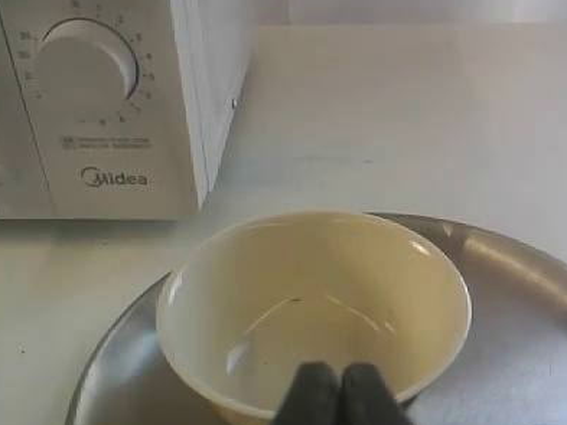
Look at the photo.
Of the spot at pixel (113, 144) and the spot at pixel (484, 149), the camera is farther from the spot at pixel (484, 149).
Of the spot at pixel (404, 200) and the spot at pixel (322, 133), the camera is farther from the spot at pixel (322, 133).
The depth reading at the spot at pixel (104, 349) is 0.33 m.
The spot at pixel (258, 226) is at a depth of 0.34 m.
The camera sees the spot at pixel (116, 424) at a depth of 0.30 m.
